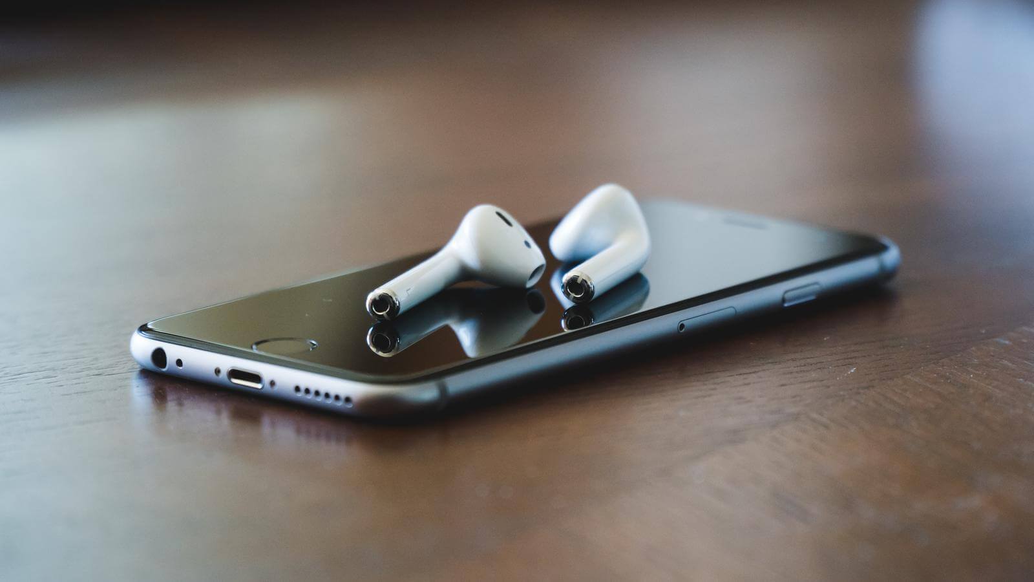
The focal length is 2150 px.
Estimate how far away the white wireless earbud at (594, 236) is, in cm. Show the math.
Opposite edges: (553, 256), (641, 207)
Real span across the view ≈ 2.0 cm
Span in the image = √((641 - 553)² + (256 - 207)²) = 101 px
Distance from the camera = focal length · real span / span in the image = 2150 · 2.0 / 101 = 42.6 cm
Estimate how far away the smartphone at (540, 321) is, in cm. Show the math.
Opposite edges: (131, 350), (896, 249)
Real span across the view ≈ 14.1 cm
Span in the image = √((896 - 131)² + (350 - 249)²) = 772 px
Distance from the camera = focal length · real span / span in the image = 2150 · 14.1 / 772 = 39.3 cm
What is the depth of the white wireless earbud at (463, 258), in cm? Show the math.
Opposite edges: (365, 299), (545, 259)
Real span across the view ≈ 3.5 cm
Span in the image = √((545 - 365)² + (299 - 259)²) = 184 px
Distance from the camera = focal length · real span / span in the image = 2150 · 3.5 / 184 = 40.9 cm
